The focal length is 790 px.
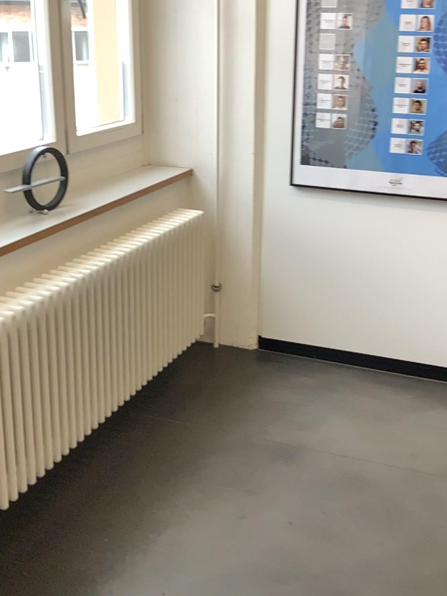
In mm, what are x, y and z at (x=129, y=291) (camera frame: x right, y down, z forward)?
(-355, -26, 3031)

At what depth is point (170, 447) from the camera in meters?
3.04

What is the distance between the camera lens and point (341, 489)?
279 cm

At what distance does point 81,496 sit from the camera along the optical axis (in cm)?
274

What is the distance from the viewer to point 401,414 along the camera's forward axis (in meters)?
3.31

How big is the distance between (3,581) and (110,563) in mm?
305

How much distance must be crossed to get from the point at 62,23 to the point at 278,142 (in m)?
1.06

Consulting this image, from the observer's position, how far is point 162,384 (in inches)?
137

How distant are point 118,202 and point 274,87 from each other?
0.87 metres

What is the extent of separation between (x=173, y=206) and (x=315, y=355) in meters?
0.99

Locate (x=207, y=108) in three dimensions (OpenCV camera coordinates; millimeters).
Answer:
(-73, -853, 3555)

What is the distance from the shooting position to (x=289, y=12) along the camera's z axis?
3.28 metres

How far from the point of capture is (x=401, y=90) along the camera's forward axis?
3194mm

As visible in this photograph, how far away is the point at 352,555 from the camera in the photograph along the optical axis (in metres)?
2.46

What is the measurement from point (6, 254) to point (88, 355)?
45 cm

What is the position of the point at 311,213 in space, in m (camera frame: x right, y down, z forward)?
(0.40, -0.38, 3.55)

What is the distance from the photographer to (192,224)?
11.4ft
